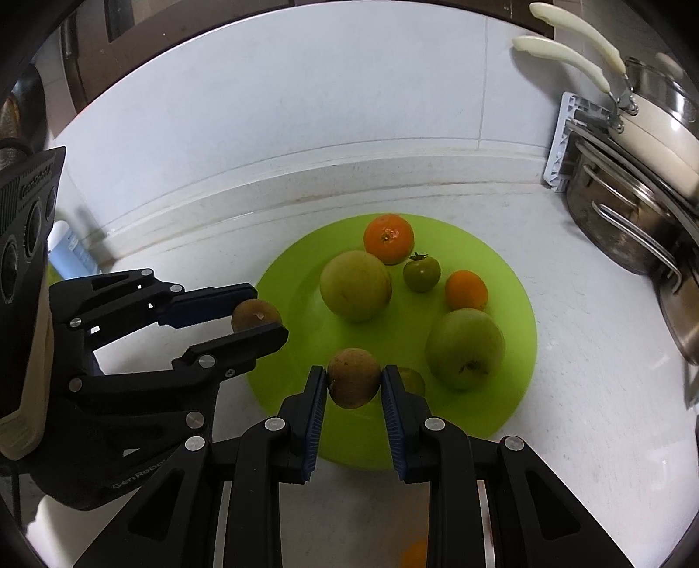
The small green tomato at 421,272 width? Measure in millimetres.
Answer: 29 millimetres.
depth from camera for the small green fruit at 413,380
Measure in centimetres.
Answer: 14.8 centimetres.
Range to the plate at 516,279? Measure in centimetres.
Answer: 19.3 centimetres.
